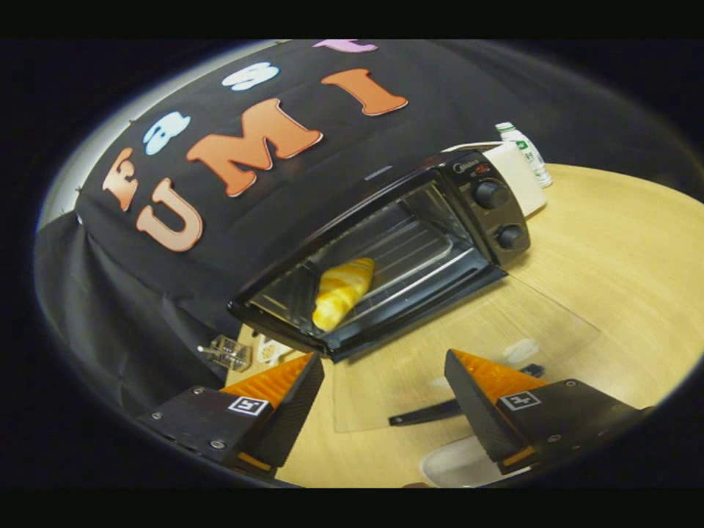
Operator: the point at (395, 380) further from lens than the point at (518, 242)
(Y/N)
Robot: Y
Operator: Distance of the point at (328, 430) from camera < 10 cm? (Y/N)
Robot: N
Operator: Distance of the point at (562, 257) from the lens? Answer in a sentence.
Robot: It's about 21.5 cm away.
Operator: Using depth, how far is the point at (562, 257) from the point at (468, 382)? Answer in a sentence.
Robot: I'd say 25.0 cm.
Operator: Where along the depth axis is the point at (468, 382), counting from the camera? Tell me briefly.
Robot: Depth: 9.5 cm.
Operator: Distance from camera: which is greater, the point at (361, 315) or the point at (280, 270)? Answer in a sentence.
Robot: It's the point at (361, 315).
